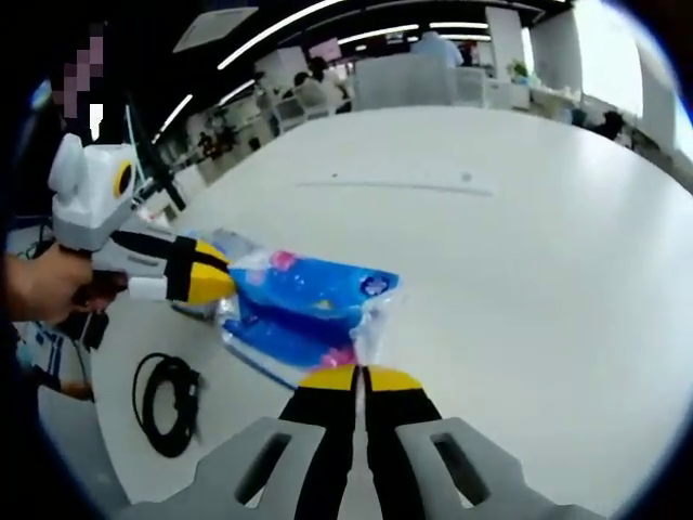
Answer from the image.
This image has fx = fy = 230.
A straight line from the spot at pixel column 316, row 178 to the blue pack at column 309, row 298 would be ten inches long.
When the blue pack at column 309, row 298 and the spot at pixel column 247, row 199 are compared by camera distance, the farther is the spot at pixel column 247, row 199.
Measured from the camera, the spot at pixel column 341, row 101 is eighty-two inches away.
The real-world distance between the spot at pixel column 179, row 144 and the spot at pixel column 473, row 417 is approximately two hundred thirty-eight inches.
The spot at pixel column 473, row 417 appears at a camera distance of four inches.
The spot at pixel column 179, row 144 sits one hundred thirty-eight inches from the camera.
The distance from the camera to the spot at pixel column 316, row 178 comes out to fourteen inches.
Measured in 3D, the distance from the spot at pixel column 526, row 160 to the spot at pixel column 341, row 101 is ninety-seven inches.
